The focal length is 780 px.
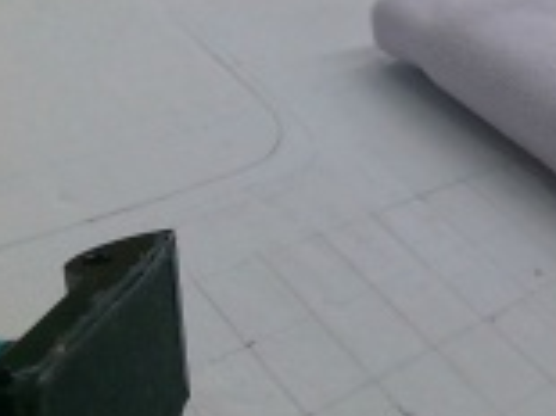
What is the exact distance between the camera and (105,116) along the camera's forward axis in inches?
9.84

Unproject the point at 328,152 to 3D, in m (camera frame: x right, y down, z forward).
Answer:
(0.017, -0.018, 0.251)

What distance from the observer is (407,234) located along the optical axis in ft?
0.73

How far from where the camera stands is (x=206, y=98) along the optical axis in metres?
0.27

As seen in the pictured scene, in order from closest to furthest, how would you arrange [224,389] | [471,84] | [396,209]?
[224,389] → [396,209] → [471,84]

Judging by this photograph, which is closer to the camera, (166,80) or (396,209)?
(396,209)

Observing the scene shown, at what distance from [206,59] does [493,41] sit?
0.331ft

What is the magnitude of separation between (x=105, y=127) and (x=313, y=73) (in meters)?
0.08

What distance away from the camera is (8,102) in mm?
249

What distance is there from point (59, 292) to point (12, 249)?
1.9cm

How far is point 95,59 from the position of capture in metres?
0.28

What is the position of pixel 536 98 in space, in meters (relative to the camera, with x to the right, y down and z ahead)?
(0.082, -0.035, 0.239)

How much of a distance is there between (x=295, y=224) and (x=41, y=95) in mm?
93

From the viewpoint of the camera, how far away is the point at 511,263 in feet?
0.72

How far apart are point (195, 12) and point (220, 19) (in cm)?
1.0

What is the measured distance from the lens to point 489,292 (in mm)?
208

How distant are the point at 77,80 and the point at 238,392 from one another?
0.13 metres

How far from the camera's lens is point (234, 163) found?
0.788ft

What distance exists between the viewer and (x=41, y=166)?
228mm

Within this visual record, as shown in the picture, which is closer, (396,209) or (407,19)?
(396,209)

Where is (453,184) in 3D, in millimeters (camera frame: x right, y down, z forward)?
(57, -8, 246)

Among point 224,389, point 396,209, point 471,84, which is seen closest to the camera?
point 224,389
